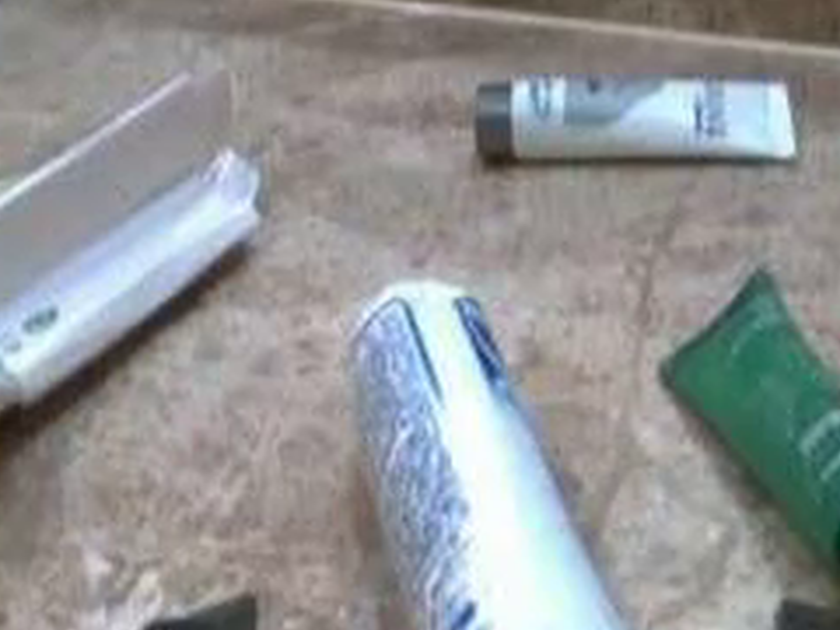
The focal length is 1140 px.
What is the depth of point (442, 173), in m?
0.428
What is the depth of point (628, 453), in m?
0.297
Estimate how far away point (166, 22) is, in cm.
58.2
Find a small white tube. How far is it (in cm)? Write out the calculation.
Pixel: (526, 117)
Endpoints: (477, 119), (789, 119)
Span in the image = 789 - 477 = 312 px
True span ≈ 11.3 cm
Distance from the camera = focal length · true span / span in the image = 1140 · 11.3 / 312 = 41.3 cm
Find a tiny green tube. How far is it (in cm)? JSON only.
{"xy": [750, 372], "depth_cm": 28.8}
